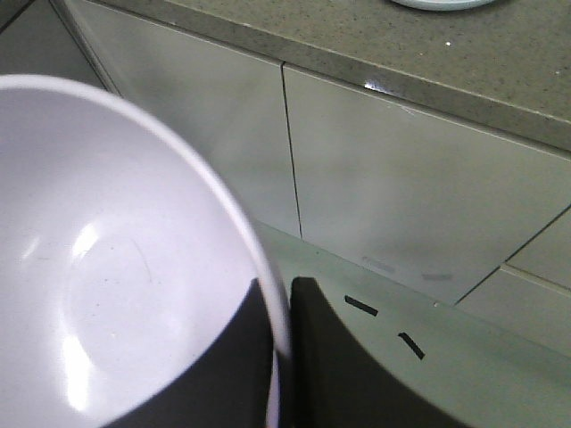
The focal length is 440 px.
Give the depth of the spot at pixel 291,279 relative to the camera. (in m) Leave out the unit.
1.130
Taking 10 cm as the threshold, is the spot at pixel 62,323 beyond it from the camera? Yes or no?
Yes.
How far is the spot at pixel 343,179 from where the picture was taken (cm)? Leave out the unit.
75.8
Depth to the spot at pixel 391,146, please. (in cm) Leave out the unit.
60.9
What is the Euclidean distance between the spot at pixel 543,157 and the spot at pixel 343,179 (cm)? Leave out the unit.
32.4
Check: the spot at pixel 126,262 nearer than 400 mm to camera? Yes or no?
Yes.
